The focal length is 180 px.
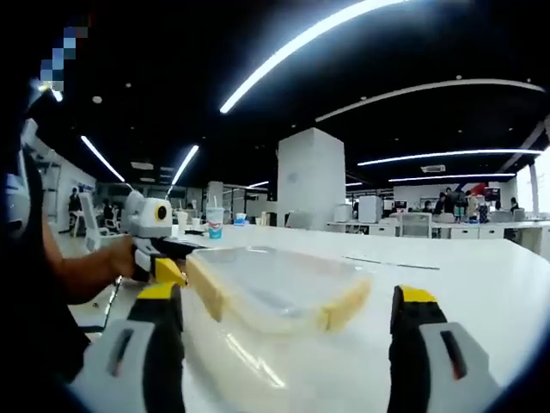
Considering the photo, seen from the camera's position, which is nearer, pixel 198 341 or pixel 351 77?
pixel 198 341

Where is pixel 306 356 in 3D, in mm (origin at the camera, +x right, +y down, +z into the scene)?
(17, 119, 109)

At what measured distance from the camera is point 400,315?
6.7cm

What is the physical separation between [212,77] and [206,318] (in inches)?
110.38

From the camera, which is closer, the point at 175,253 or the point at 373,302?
the point at 373,302

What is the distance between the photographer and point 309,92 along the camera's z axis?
233.3 centimetres

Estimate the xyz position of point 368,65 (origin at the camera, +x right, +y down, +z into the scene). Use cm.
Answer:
(113.9, -195.7, 168.9)

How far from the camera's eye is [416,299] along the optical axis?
0.231 feet

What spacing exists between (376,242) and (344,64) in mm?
2482

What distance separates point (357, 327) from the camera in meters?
0.140

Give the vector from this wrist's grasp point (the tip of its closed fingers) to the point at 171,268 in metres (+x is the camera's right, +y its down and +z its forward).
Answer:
(-0.110, -0.004, 0.001)

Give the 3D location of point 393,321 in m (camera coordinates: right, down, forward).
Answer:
(0.062, 0.064, 0.075)

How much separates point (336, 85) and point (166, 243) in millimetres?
2876

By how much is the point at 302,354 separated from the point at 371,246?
1.173ft

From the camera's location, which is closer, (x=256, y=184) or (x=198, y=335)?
(x=198, y=335)

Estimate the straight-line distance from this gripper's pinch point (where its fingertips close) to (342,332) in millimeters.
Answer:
75

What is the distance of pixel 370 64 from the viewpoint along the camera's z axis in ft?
5.456

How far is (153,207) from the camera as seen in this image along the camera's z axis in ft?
0.678

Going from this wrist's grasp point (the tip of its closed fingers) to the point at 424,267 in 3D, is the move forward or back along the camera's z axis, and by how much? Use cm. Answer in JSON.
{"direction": "forward", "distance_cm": 11.3}

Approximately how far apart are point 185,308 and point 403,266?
34.8cm

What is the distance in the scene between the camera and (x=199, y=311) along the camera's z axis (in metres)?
0.165

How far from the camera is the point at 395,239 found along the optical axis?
1.456 feet

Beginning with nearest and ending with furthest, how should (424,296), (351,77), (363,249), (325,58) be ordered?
(424,296) < (363,249) < (325,58) < (351,77)

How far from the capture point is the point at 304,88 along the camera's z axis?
2.258 meters

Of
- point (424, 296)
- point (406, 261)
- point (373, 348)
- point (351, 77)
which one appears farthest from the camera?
point (351, 77)

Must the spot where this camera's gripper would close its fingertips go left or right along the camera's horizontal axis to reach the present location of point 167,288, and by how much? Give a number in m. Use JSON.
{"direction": "left", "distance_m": 0.080}

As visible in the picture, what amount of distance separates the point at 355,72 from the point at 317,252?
2.668m
